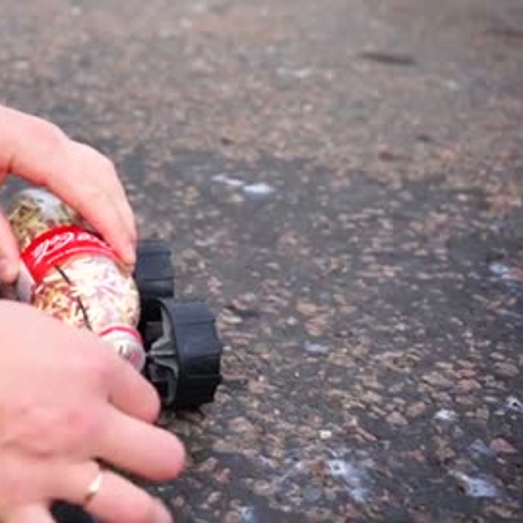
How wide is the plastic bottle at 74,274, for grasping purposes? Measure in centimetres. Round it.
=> Somewhere near 5 cm.
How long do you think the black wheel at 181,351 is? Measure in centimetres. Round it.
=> 6 cm.
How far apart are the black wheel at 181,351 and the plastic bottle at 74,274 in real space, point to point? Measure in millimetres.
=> Just about 71 mm.
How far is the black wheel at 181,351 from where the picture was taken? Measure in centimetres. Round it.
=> That's 84 cm.
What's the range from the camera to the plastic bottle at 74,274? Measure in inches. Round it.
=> 33 in from the camera.
